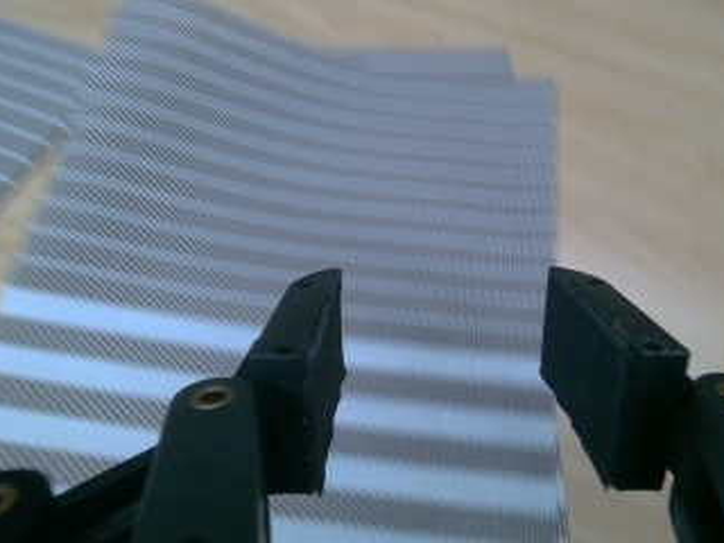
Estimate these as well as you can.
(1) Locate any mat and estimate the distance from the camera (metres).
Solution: column 297, row 216, 0.239 metres
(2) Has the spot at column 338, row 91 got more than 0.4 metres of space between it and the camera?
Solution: no
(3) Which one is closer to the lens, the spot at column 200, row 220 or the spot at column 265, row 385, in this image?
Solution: the spot at column 265, row 385
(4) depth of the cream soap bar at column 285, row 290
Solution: no cream soap bar visible
